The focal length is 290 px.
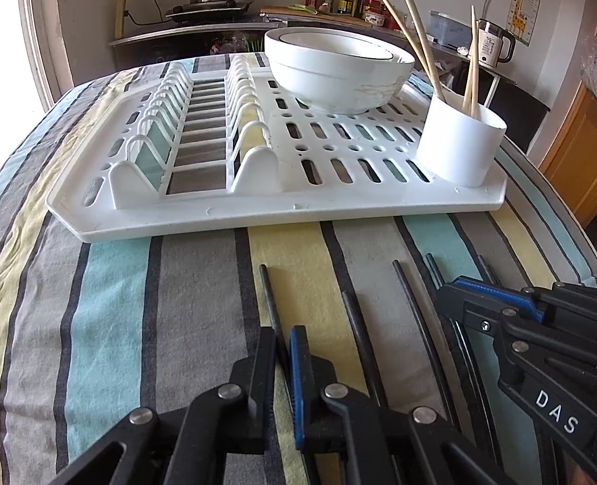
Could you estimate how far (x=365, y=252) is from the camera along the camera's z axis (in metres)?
0.17

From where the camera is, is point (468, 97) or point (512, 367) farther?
point (468, 97)

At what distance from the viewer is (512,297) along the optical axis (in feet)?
0.37

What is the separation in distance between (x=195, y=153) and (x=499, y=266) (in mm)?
245

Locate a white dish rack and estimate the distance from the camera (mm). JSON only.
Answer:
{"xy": [276, 216], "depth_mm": 159}

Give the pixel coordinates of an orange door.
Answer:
(587, 145)

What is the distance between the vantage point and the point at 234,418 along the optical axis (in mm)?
69

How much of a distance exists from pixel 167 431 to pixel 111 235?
0.12 m

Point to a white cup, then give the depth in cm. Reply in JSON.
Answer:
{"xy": [460, 145], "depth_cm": 18.4}

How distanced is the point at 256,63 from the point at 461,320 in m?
0.44

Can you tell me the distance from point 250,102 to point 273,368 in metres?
0.19

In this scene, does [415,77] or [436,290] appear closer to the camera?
[436,290]

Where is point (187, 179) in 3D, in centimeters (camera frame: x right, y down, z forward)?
(-7.5, -4.4, 18.3)

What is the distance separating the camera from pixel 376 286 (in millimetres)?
151

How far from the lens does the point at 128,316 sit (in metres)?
0.12

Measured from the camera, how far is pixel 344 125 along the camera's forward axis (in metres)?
0.26

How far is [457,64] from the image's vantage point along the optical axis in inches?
45.10

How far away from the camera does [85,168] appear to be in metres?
0.18

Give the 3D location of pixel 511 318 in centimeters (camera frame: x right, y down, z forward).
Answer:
(9.1, 3.0, 9.4)

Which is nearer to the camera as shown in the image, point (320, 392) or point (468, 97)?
point (320, 392)
